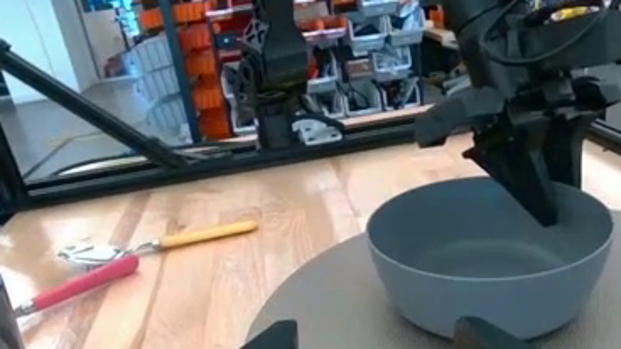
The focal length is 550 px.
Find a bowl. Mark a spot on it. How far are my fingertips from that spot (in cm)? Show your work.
Where the fingertips would meet: at (373, 338), depth ≈ 10.9 cm
Bowl: at (488, 260), depth ≈ 42.9 cm
Forward = object depth - fingertip depth = 42.9 - 10.9 = 32.0 cm
Right of the fingertips ≈ 12.1 cm
Down from the fingertips ≈ -0.7 cm
Straight-line distance = √(forward² + right² + down²) = √(32.0² + 12.1² + (-0.7)²) = 34.2 cm
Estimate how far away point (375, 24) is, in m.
2.16
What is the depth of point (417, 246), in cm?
43.0
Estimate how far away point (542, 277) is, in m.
0.29
